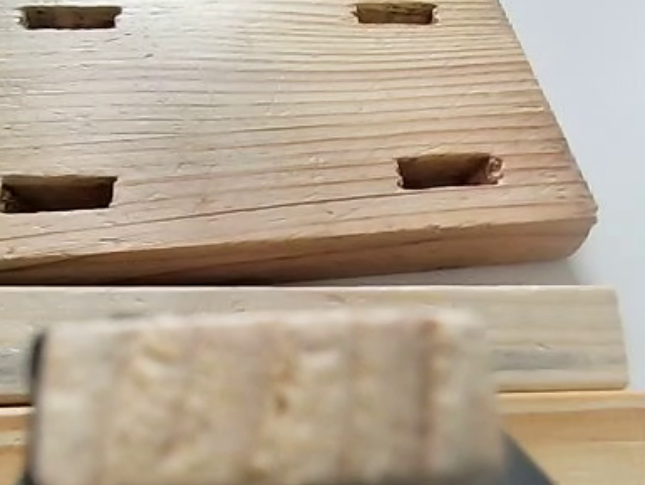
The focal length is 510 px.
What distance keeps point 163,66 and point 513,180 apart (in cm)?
11.8

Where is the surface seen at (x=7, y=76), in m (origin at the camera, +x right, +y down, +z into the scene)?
(-0.100, -0.052, 0.166)

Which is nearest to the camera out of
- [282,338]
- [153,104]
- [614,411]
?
[282,338]

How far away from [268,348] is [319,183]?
10.2 cm

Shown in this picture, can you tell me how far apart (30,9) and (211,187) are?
0.106m

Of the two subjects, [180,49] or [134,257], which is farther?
[180,49]

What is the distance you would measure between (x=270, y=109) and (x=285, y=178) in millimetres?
28

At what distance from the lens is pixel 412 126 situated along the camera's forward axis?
171 mm

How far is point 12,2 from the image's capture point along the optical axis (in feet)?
0.618

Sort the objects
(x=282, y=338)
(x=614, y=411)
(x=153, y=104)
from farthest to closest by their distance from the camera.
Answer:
(x=153, y=104) → (x=614, y=411) → (x=282, y=338)

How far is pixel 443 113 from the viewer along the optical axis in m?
0.176

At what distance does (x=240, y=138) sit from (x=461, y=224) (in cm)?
7.1

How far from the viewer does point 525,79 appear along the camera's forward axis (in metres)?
0.190

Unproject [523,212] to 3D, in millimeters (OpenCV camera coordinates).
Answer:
(60, -9, 157)

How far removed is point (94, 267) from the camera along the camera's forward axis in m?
0.134

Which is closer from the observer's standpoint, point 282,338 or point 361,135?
point 282,338

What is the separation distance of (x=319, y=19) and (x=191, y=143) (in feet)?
0.248

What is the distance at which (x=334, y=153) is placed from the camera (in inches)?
6.29

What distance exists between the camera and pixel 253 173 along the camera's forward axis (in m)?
0.151

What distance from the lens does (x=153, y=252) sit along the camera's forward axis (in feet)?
0.440

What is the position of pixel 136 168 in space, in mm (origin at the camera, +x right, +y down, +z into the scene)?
(-53, -21, 148)

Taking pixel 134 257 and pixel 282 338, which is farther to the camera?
pixel 134 257

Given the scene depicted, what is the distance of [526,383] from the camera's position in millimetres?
127
